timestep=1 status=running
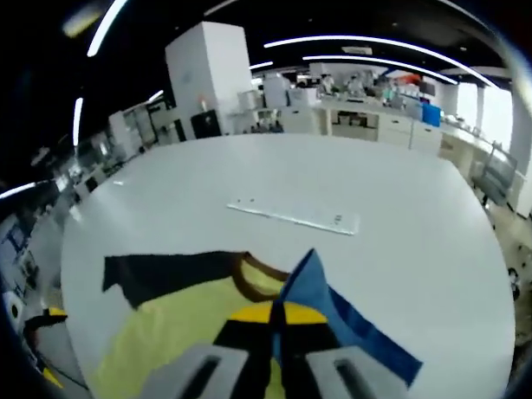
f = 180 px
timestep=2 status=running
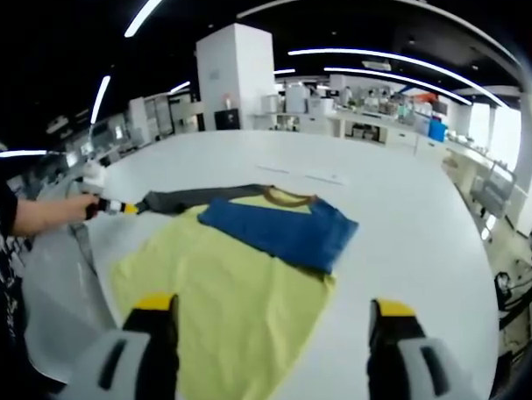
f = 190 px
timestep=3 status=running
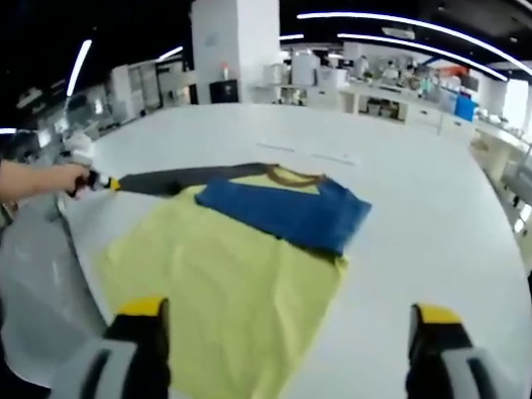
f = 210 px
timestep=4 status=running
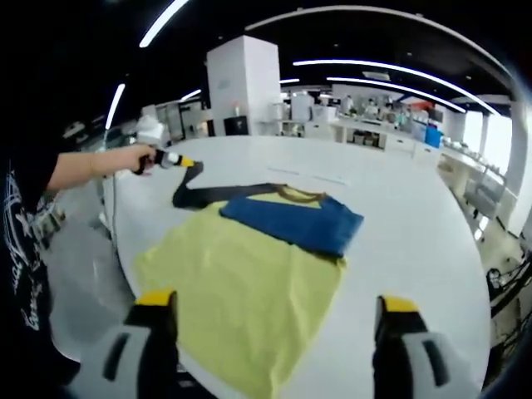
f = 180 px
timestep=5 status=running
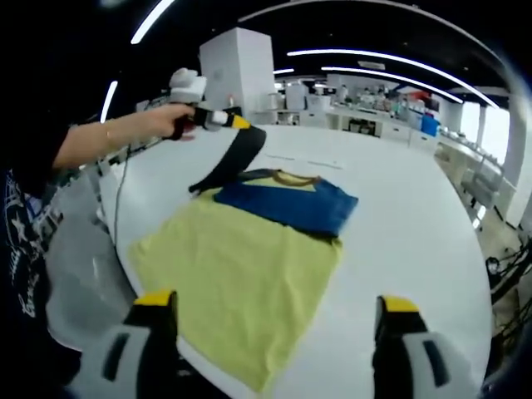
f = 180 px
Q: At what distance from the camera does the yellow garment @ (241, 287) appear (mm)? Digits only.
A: 225
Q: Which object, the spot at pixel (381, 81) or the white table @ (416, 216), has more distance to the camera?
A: spot at pixel (381, 81)
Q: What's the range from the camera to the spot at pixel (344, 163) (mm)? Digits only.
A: 535
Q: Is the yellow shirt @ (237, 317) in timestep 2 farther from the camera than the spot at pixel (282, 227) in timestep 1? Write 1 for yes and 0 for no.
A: 0
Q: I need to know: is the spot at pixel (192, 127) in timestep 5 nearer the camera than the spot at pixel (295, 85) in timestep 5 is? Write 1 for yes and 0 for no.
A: 1
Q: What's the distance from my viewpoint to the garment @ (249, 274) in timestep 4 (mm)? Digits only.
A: 265
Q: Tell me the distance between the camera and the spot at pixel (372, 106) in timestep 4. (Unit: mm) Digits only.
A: 3823
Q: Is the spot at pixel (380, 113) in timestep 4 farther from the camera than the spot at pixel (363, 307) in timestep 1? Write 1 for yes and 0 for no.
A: 1
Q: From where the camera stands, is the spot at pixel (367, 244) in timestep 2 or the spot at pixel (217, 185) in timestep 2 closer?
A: spot at pixel (367, 244) in timestep 2
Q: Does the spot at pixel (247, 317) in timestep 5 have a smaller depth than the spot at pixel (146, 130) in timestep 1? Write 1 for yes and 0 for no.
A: 1
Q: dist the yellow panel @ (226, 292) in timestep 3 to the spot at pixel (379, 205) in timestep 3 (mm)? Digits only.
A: 303
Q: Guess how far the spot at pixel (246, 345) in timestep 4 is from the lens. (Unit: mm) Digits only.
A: 170
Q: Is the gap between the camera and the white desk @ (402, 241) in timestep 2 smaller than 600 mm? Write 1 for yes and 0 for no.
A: 1
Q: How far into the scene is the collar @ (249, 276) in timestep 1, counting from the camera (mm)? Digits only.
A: 261
